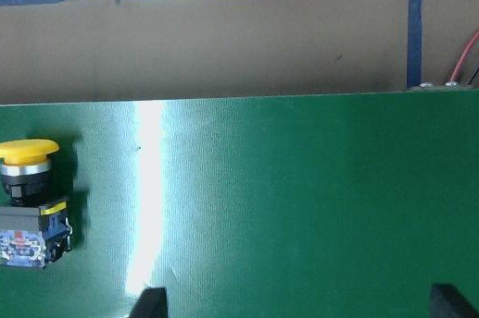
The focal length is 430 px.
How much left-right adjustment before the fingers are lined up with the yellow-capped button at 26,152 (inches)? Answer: left: 6.5 inches
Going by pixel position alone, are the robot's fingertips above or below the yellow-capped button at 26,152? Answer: below
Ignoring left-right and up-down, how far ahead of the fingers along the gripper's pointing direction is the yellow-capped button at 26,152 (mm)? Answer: 121 millimetres
